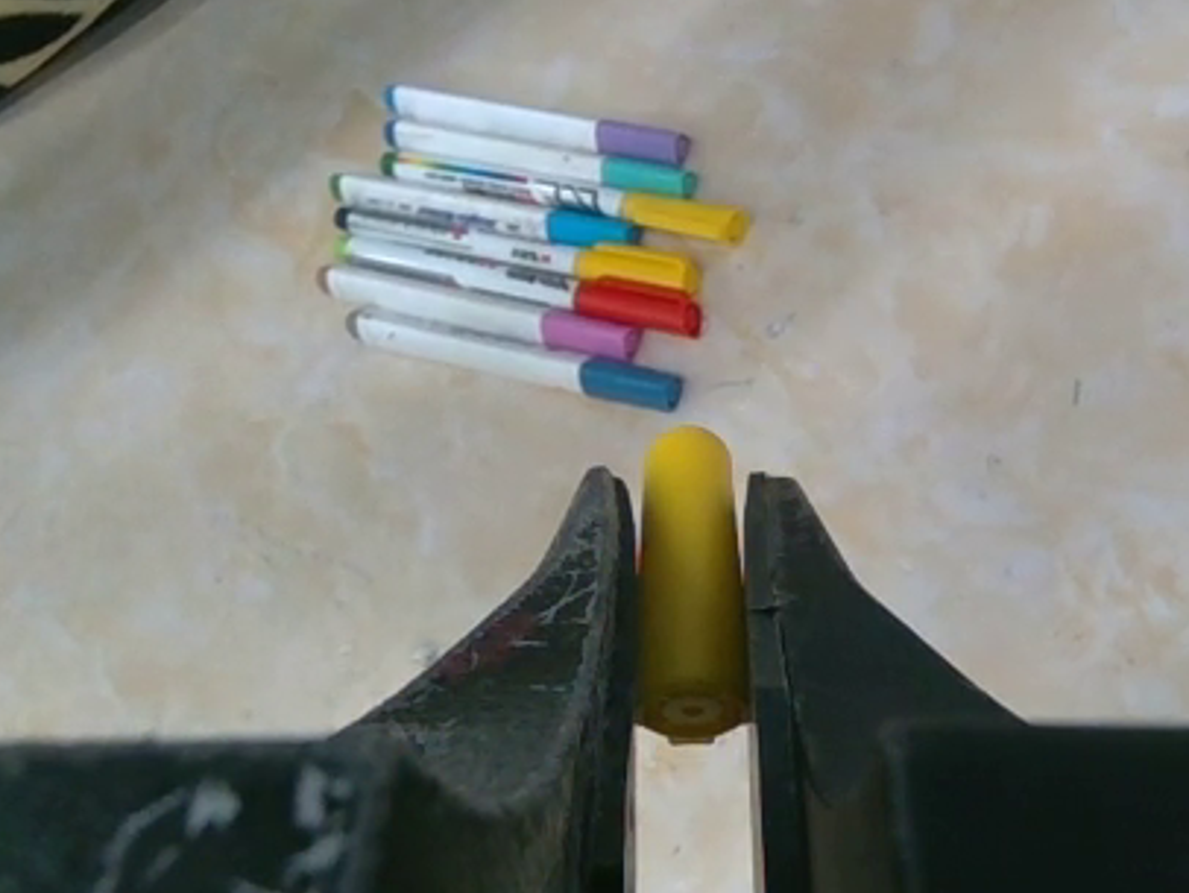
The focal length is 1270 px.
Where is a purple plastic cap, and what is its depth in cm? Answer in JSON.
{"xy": [572, 332], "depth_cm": 40.0}
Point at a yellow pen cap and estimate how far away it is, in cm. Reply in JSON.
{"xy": [692, 636], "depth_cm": 12.1}
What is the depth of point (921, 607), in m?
0.344
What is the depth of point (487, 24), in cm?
47.7
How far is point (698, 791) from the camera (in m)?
0.340
